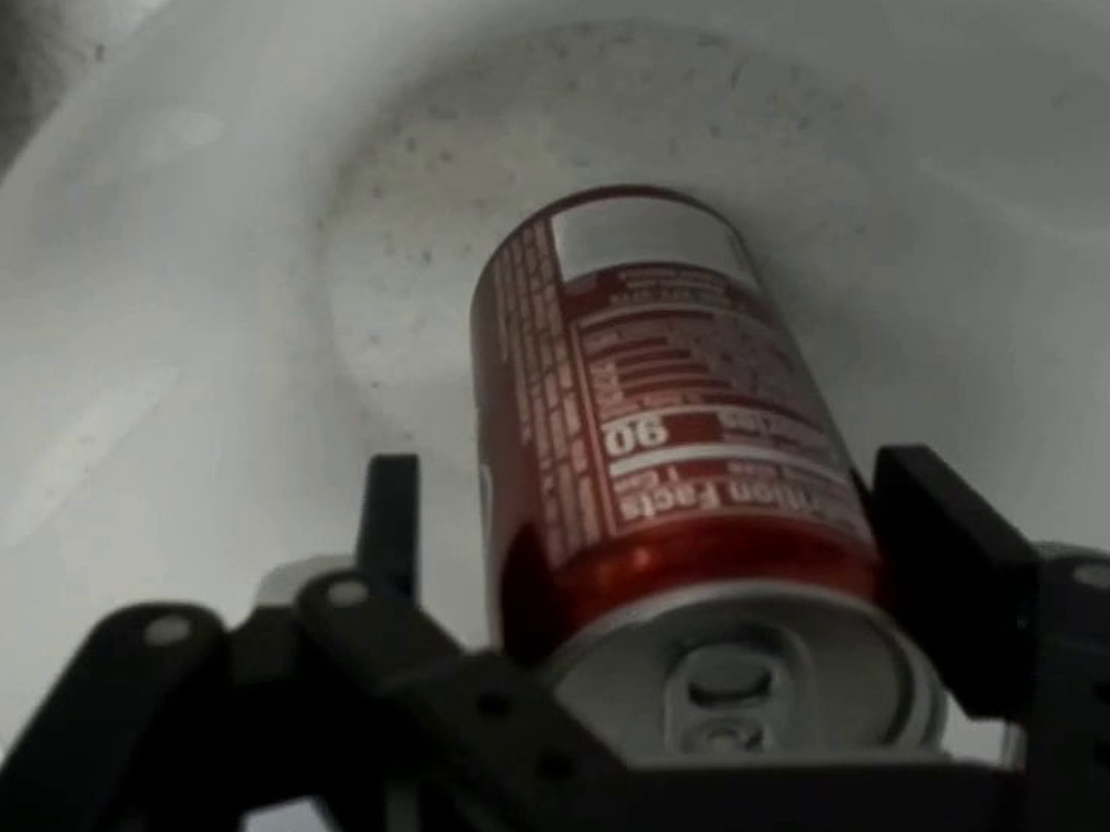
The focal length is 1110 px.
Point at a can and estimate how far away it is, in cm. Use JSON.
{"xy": [679, 535], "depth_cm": 13.4}
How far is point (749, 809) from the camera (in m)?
0.087
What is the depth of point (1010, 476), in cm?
23.4
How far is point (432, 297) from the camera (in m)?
0.226
